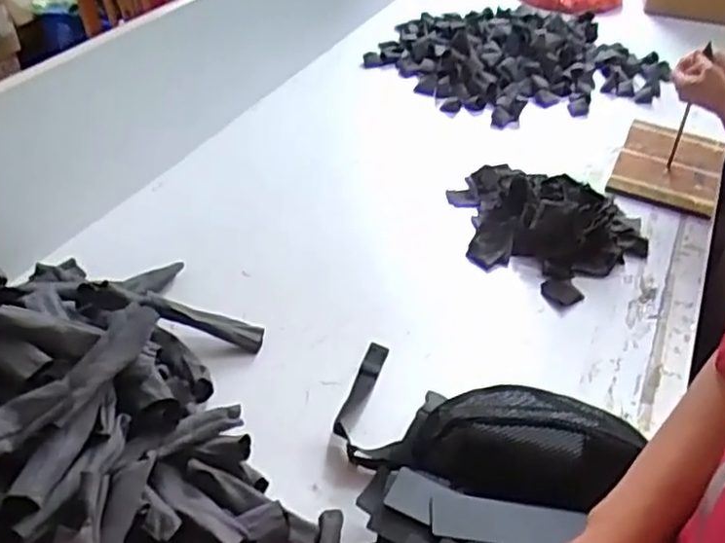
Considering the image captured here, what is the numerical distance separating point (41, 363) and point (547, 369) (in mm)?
588

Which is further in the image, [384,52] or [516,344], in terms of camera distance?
[384,52]

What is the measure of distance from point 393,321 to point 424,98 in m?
0.677

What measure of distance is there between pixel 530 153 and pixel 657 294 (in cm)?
40.6

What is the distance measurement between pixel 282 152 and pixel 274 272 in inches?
10.29

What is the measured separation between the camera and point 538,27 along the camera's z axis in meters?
1.665

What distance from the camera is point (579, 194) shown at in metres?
1.099

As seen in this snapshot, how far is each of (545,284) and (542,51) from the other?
0.764m

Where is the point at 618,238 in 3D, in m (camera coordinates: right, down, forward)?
(0.403, -0.051, 1.082)

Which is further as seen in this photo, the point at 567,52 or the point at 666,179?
the point at 567,52

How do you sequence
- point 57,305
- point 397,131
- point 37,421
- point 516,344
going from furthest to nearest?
point 397,131 → point 516,344 → point 57,305 → point 37,421

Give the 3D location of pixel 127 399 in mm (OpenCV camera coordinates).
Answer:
(-234, 128, 708)

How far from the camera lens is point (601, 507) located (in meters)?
0.445

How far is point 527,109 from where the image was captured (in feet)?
4.691

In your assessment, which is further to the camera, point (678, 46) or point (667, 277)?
point (678, 46)

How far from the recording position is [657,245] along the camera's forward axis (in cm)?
111.3

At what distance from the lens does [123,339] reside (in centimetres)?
72.1

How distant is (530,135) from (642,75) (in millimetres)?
410

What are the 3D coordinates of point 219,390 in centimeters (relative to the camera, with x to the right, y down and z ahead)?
(-16.8, 14.1, 83.3)

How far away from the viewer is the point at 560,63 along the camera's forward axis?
1.540 m

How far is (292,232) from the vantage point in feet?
4.889

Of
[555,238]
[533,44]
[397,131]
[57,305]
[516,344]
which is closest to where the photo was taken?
[57,305]

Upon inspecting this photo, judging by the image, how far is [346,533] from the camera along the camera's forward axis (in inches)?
28.02
